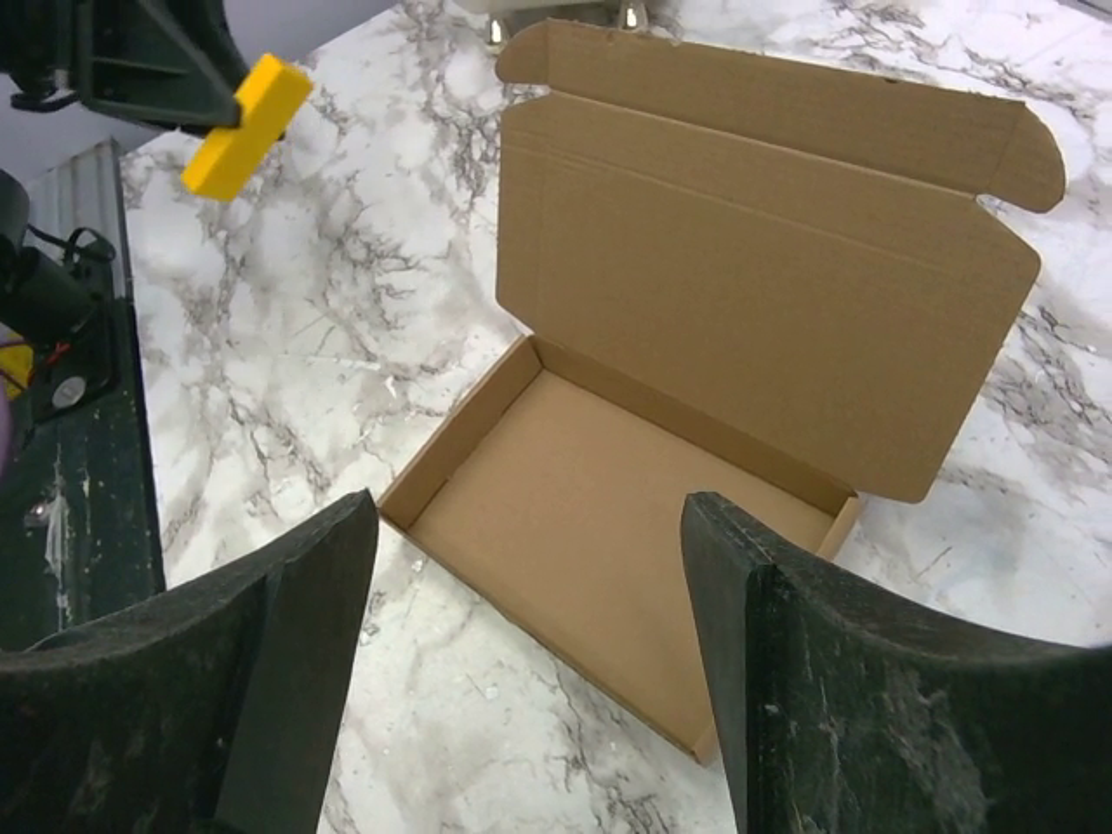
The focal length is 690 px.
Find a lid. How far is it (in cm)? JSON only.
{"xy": [754, 233], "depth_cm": 28.0}
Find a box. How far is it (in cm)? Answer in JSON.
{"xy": [767, 287], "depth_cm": 28.5}
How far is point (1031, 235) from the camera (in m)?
0.38
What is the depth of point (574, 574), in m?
0.35
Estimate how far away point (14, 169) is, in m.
0.73
